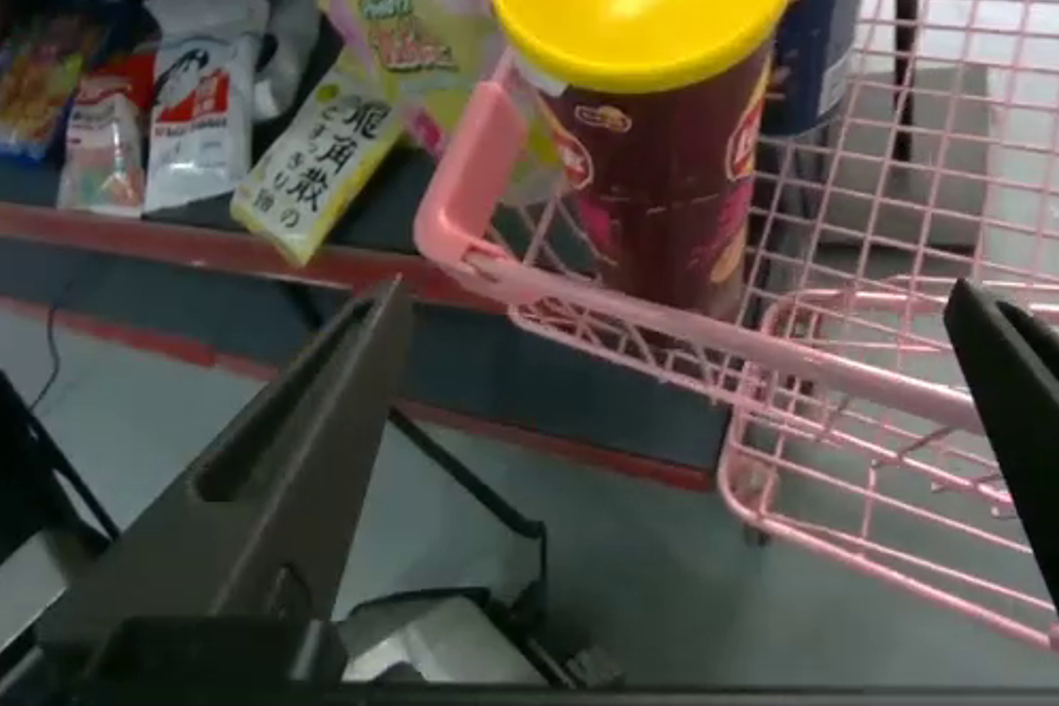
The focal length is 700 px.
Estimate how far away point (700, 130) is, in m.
0.17
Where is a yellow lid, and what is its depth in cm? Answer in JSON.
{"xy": [632, 15], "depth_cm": 14.7}
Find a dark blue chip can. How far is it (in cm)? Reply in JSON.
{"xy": [817, 32], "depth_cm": 30.5}
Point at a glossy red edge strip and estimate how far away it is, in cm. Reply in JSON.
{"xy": [169, 345], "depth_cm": 124.4}
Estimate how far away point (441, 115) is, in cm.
48.1
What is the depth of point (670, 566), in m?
0.91
